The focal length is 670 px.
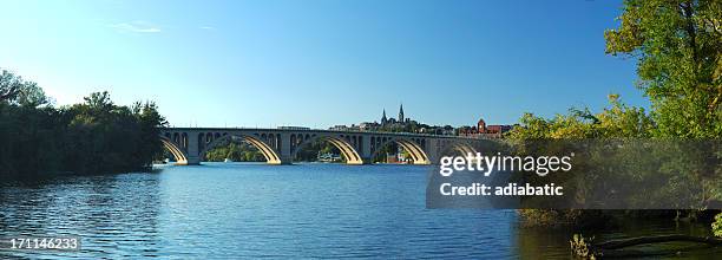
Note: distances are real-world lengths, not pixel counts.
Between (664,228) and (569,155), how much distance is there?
5419mm

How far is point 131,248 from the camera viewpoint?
25188mm

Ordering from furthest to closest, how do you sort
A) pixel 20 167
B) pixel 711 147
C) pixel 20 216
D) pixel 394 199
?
pixel 20 167, pixel 394 199, pixel 20 216, pixel 711 147

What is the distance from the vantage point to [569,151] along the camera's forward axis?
3081 cm

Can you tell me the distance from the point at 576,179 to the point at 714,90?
883 cm

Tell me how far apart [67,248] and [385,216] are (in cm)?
1744

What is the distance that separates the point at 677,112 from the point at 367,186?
165 feet

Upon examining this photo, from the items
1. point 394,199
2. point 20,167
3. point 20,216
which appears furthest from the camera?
point 20,167

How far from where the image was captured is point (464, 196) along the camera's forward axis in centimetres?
5078

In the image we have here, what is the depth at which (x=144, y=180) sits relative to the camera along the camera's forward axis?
253ft

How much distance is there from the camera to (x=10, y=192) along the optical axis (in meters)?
52.0

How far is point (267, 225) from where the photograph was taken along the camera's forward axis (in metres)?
33.0

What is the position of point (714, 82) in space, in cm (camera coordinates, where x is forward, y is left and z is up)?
(2156, -1136, 154)

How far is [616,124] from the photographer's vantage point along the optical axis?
33500 mm

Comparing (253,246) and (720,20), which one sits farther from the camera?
(253,246)

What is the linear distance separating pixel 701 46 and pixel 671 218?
1284 cm

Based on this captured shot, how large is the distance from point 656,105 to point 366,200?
1119 inches

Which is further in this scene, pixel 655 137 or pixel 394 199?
pixel 394 199

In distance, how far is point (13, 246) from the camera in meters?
24.6

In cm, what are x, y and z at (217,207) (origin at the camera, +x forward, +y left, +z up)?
(4291, 917, -494)

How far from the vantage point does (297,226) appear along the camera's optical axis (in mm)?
32562

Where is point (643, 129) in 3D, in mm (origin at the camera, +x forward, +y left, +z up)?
(30625, -12899, 27)

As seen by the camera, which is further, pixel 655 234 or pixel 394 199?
pixel 394 199
